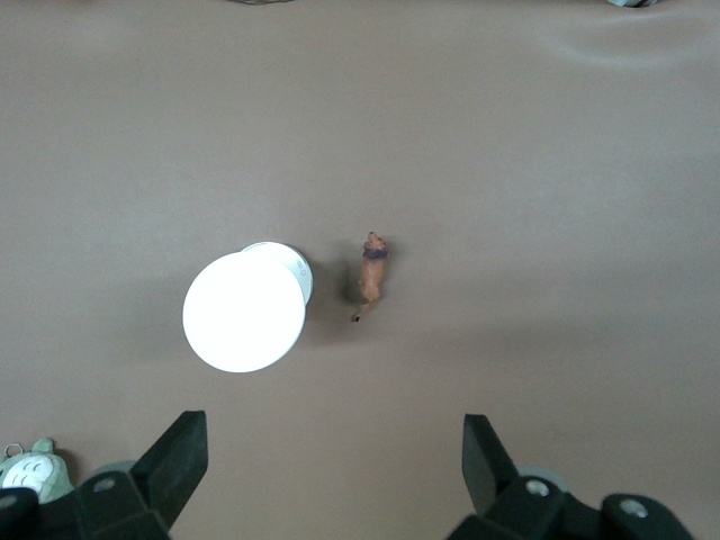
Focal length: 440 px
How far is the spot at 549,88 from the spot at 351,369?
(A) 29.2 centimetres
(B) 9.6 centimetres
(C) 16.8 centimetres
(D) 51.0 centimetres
(D) 51.0 centimetres
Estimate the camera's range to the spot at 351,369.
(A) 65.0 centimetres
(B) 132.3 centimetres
(A) 65.0 centimetres
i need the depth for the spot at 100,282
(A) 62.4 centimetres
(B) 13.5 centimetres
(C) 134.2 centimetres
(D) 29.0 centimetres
(A) 62.4 centimetres
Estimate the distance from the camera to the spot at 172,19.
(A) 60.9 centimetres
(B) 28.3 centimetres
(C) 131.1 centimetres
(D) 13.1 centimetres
(A) 60.9 centimetres
